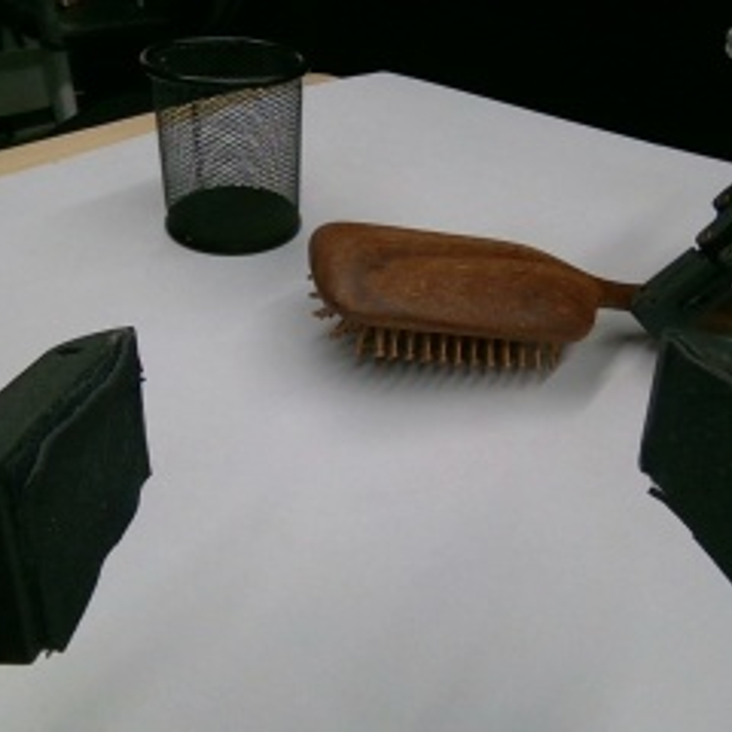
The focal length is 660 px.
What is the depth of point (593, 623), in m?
0.21
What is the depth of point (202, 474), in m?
0.26
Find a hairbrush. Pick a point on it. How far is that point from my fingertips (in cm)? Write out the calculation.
Where the fingertips would meet: pixel (412, 377), depth: about 11.2 cm
Hairbrush: pixel (455, 291), depth: about 29.6 cm
Forward = object depth - fingertip depth = 29.6 - 11.2 = 18.4 cm
Right of the fingertips: about 3.6 cm
Down from the fingertips: about -3.5 cm
Distance = sqrt(forward^2 + right^2 + down^2) = sqrt(18.4^2 + 3.6^2 + (-3.5)^2) = 19.1 cm
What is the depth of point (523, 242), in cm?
42.3
